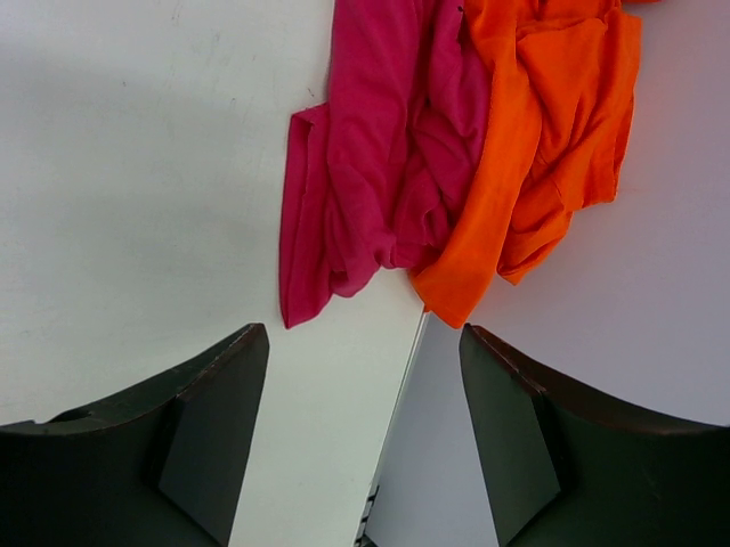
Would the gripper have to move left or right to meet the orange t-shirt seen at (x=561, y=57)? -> Right
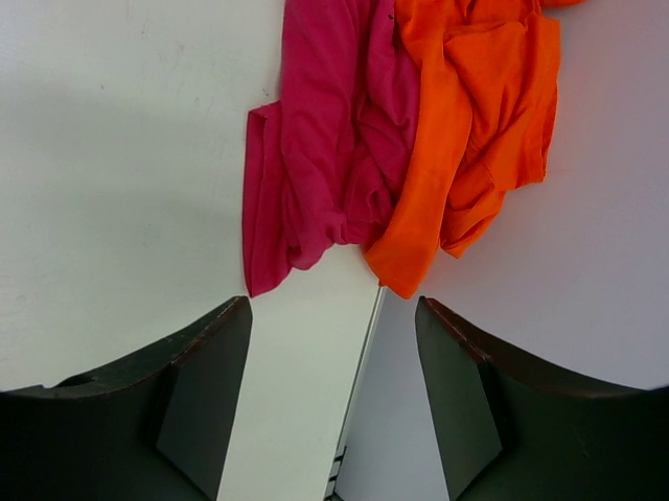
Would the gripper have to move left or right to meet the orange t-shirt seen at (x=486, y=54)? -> Right
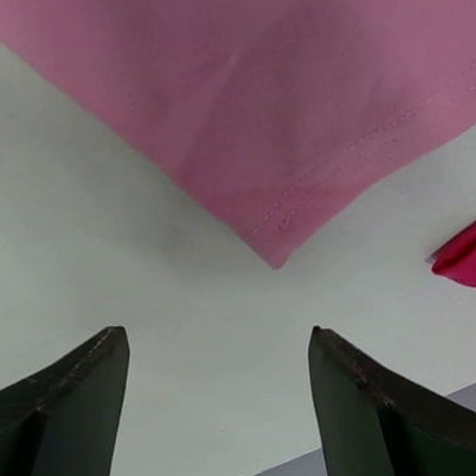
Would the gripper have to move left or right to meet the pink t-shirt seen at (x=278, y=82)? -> Right
